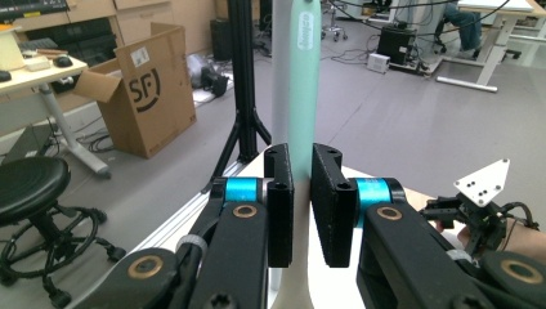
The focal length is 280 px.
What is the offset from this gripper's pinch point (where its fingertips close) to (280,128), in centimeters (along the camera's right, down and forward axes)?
(-0.4, -3.0, 12.7)

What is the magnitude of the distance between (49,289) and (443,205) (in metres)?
1.266

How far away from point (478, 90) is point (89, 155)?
123.64 inches

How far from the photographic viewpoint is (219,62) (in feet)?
9.782

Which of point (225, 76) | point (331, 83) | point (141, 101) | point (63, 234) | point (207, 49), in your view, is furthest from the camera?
point (207, 49)

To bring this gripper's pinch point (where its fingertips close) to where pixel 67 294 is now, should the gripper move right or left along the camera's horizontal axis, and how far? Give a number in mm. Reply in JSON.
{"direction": "left", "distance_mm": 753}

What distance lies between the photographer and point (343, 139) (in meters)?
1.892

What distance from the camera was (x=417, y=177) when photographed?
1590 millimetres

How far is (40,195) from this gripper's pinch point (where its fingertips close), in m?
1.082

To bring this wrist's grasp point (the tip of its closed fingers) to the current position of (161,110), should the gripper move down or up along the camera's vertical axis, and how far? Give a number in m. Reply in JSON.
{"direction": "up", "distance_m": 0.281}

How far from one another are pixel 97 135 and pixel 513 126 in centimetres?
298.1

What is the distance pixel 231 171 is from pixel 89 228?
723mm

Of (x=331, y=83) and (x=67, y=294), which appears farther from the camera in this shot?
(x=331, y=83)

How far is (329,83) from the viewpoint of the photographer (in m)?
2.664

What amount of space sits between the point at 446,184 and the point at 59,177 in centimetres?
179.1

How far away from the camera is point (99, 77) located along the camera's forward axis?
1.404 meters

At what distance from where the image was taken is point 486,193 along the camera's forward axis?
1.301 ft

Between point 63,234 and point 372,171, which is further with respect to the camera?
point 372,171

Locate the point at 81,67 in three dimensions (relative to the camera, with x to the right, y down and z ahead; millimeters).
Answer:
(-857, -390, 1242)

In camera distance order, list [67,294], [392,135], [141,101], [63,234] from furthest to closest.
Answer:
[392,135], [141,101], [63,234], [67,294]

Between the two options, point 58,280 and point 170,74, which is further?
point 170,74

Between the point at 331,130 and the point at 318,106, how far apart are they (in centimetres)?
37.8

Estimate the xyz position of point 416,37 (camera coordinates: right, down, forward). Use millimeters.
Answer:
(1493, -1216, 2891)

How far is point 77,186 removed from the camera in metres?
1.520

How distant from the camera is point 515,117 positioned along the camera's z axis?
2129 millimetres

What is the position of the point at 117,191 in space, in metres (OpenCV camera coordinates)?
(-0.835, 0.196, 1.494)

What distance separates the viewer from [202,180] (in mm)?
1566
